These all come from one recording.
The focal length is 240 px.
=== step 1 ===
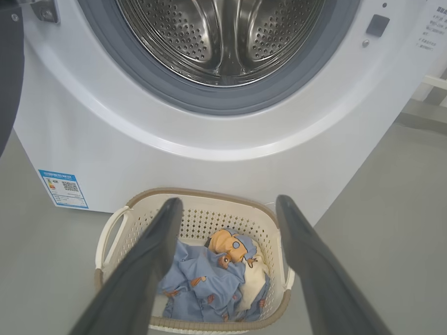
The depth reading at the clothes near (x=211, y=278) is 37.3 cm.
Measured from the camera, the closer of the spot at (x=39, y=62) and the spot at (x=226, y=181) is the spot at (x=39, y=62).
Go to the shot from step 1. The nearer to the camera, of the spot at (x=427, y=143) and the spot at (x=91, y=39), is the spot at (x=91, y=39).
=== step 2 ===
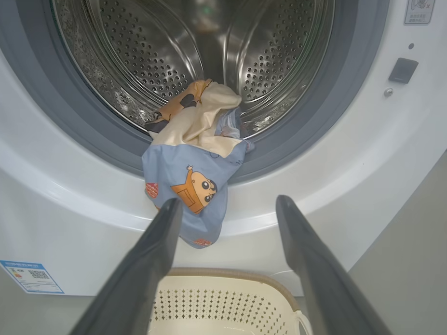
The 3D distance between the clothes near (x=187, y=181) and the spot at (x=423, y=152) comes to 26.1 cm.
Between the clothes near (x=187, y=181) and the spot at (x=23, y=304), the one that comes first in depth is the clothes near (x=187, y=181).
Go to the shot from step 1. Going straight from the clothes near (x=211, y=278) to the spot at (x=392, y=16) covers 43.2 cm.
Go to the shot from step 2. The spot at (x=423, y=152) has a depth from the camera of 24.4 cm.
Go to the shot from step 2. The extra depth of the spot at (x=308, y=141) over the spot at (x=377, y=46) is 5.7 cm.
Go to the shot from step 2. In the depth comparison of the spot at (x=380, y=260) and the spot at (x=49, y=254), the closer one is the spot at (x=49, y=254).
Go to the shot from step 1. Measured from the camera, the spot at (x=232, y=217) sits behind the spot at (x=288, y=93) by 14.7 cm.
